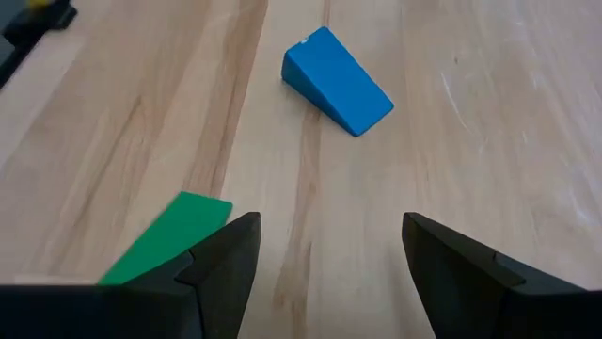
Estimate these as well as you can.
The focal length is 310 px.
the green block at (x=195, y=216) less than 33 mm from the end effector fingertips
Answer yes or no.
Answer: no
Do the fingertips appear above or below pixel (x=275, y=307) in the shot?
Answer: above
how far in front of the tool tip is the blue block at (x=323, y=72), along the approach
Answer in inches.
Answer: 2.7 in
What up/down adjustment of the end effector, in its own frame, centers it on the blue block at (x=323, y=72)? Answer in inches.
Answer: up by 1.9 in
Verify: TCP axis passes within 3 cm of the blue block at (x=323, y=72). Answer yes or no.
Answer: no
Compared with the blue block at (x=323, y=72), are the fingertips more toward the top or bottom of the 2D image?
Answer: bottom
